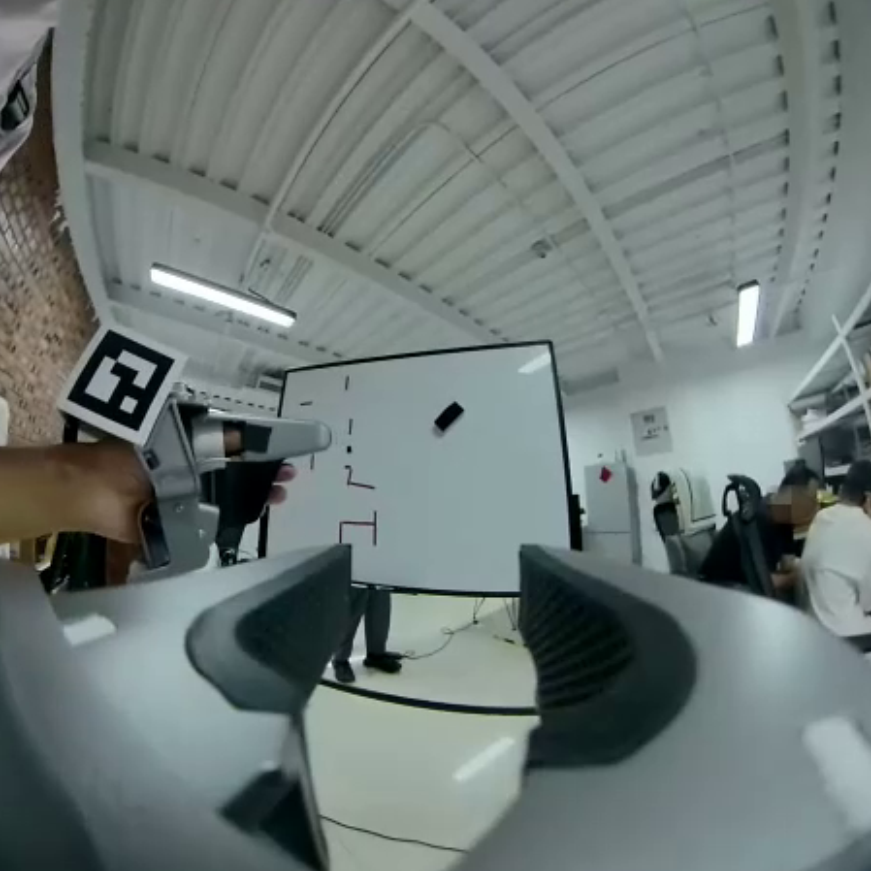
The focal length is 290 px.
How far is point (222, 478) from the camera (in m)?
0.18
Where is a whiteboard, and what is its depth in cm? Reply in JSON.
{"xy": [435, 513], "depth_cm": 97.0}
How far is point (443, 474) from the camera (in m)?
1.00
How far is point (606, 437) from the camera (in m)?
3.77
